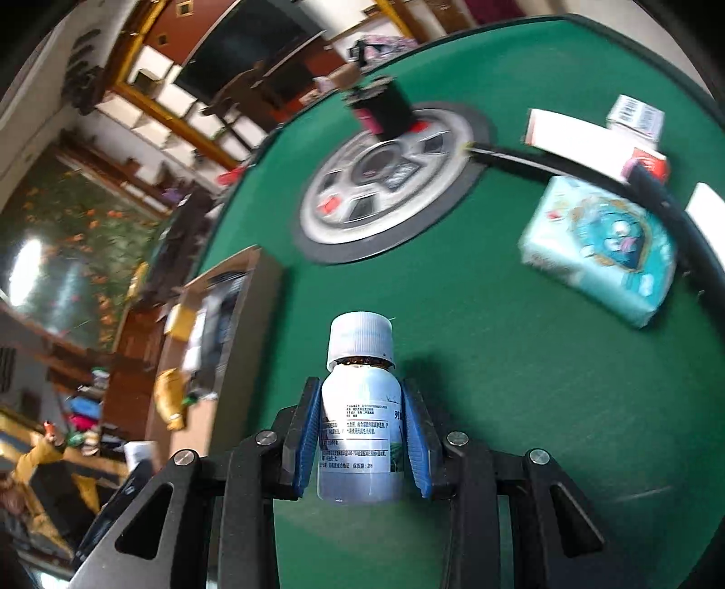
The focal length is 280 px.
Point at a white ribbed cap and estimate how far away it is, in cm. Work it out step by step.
Location: (361, 337)
Endpoints: (329, 343), (391, 334)
Apparent size = √((391 - 329)² + (343 - 334)²) = 63 px
Physical size ≈ 2.6 cm
Distance from the camera = focal length × physical size / apparent size = 280 × 2.6 / 63 = 11.6 cm
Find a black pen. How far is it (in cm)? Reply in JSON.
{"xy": [544, 163], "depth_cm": 12.1}
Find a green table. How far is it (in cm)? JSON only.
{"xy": [499, 363], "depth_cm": 11.9}
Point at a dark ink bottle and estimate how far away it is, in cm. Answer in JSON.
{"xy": [385, 109], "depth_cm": 22.0}
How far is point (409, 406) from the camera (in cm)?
9.3
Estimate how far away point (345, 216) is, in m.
0.24
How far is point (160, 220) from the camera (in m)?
2.56
